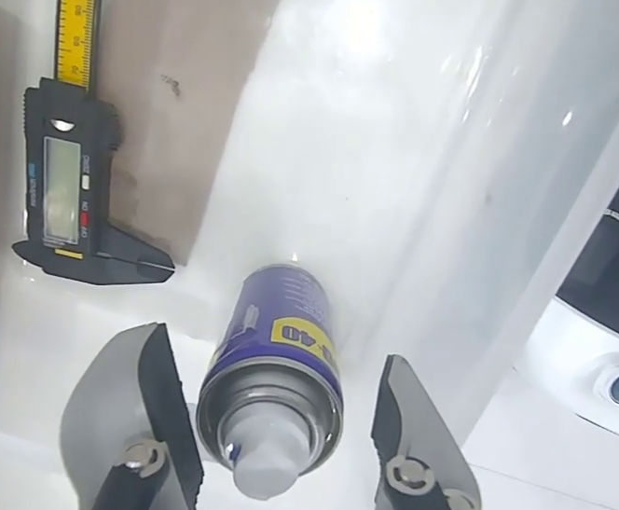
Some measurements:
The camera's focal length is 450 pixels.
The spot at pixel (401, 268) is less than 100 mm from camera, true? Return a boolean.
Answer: False
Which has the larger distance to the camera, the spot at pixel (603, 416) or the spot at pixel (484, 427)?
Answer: The spot at pixel (484, 427), it's more distant.
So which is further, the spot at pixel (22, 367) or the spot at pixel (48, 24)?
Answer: I'd go with the spot at pixel (22, 367).
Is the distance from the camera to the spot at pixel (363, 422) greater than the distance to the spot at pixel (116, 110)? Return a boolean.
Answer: True
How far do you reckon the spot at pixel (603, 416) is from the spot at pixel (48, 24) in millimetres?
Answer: Somewhere around 781 mm.
